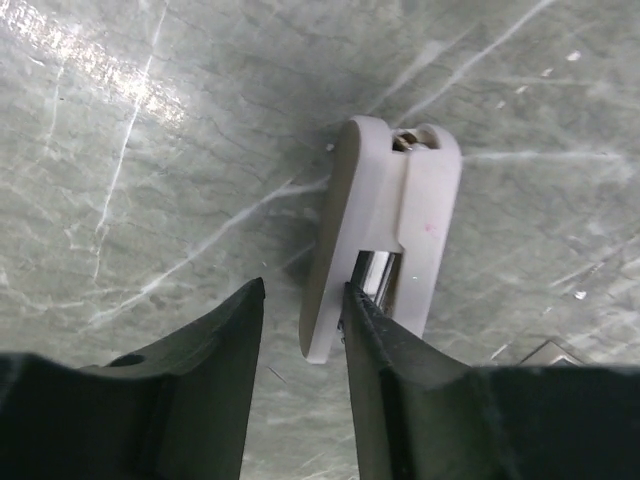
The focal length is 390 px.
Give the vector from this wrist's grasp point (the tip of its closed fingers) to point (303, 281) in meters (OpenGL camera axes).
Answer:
(-0.001, 0.000, -0.030)

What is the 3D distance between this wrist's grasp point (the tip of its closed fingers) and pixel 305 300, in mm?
22

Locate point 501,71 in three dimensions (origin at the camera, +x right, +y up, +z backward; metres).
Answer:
(0.067, 0.062, -0.142)

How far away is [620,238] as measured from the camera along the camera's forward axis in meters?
0.193

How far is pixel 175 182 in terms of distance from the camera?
0.480 feet

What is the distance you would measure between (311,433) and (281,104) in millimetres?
198

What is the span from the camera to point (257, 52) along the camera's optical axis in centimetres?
12.7

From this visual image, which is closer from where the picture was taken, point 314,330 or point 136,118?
point 136,118

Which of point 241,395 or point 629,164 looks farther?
point 629,164

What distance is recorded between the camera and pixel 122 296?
0.555 ft

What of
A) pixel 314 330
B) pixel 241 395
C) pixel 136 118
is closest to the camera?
pixel 241 395

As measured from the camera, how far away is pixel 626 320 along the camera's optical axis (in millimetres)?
228

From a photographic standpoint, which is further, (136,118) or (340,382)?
(340,382)

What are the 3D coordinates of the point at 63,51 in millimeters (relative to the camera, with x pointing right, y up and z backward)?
(-79, 59, -119)

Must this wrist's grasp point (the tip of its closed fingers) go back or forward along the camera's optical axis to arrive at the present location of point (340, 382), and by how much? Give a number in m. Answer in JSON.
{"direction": "forward", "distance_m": 0.070}

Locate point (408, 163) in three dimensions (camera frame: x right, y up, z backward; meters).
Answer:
(0.029, 0.025, -0.125)

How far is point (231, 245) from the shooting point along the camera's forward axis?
0.164 m

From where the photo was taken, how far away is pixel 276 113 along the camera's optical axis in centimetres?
13.8

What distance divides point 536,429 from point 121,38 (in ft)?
0.465

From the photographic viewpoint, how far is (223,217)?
156 millimetres

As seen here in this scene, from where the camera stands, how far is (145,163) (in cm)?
14.1

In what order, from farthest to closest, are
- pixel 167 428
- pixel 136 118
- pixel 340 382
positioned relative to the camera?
pixel 340 382 > pixel 136 118 > pixel 167 428

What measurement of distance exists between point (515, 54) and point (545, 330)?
15.6 cm

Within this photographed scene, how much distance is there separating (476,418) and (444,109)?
13.5 centimetres

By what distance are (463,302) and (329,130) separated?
4.54 inches

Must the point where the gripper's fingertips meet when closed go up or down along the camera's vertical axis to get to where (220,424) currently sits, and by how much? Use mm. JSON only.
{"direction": "down", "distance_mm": 22}

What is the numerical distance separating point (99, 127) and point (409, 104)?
0.358 ft
